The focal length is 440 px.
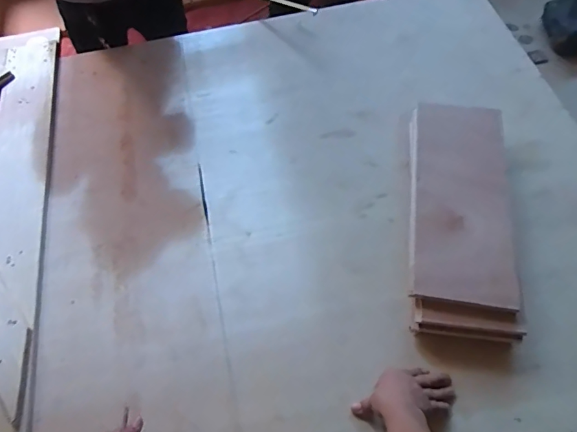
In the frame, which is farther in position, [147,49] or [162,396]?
[147,49]

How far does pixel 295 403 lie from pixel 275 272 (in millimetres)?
261

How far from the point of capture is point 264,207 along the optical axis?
0.99 meters

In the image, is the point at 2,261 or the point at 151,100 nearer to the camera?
the point at 2,261

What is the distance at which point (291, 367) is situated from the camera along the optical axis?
82.0 centimetres

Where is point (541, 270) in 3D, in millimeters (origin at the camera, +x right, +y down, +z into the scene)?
(487, 105, 896)

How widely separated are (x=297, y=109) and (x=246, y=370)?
67.0 centimetres

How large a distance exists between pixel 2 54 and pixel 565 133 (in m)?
1.49

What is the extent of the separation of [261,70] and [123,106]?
38.9 cm

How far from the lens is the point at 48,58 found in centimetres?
121.6

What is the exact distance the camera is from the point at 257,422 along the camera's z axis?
763mm

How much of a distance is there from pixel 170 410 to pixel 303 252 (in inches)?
15.86

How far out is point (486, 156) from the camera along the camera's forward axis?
0.96m

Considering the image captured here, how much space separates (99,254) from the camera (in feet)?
3.06

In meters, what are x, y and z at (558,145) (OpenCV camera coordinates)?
(0.621, -0.163, 1.071)

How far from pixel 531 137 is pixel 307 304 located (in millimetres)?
671

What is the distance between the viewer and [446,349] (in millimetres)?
844

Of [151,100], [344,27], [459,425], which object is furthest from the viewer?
[344,27]

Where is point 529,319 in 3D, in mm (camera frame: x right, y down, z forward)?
(450, 196, 866)

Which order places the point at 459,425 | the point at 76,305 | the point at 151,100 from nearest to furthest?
the point at 459,425
the point at 76,305
the point at 151,100

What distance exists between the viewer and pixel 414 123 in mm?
1019

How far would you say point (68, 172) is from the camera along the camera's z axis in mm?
1023
